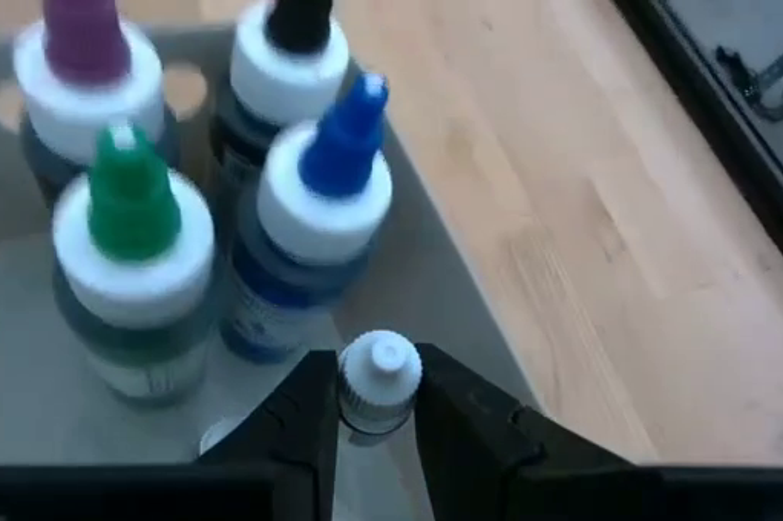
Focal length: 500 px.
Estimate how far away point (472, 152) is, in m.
0.262
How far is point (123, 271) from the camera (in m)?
0.085
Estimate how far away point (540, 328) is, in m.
0.227
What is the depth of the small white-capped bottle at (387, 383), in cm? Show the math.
Real span ≈ 1.4 cm
Opposite edges: (340, 385), (418, 382)
Apparent span = √((418 − 340)² + (385 − 382)²) = 78 px
Distance = focal length × real span ÷ apparent span = 500 × 1.4 ÷ 78 = 9.0 cm
